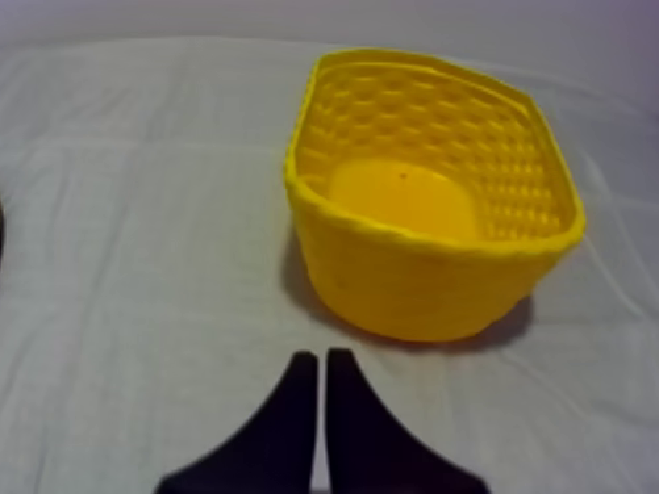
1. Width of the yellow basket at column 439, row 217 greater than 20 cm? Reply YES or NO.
NO
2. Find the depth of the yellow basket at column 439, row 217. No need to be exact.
16 in
